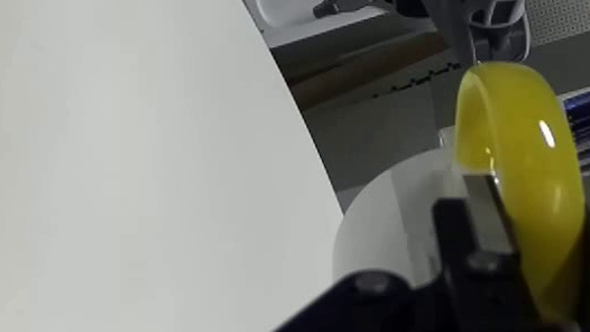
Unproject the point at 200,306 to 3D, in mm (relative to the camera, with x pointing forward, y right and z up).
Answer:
(492, -57, -87)

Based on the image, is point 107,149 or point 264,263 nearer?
point 107,149

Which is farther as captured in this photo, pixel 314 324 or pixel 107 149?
pixel 107 149

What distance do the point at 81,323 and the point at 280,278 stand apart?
286 millimetres

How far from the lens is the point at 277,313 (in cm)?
61.6

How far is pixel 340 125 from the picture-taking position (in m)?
2.676

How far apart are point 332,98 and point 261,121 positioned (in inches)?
84.56

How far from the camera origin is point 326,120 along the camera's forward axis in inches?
107.23

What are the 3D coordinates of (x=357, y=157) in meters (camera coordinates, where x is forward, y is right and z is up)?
(2.474, 0.205, 0.028)

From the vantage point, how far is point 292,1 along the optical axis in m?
1.870

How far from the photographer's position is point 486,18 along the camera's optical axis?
1300 millimetres

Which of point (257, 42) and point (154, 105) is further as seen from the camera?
point (257, 42)

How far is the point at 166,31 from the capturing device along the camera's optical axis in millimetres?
566

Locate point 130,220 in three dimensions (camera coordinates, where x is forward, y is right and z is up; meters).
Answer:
(0.441, -0.090, -0.030)

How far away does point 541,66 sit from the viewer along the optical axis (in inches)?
97.48

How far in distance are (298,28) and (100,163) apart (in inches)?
59.36

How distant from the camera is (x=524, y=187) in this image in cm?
14.6

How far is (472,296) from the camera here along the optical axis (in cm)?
11.3

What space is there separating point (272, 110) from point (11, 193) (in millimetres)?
425

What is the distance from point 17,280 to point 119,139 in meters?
0.132

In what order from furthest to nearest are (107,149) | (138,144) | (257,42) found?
1. (257,42)
2. (138,144)
3. (107,149)

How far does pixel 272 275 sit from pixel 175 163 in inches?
6.09

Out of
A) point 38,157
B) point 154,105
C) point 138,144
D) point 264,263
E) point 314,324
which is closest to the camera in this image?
point 314,324
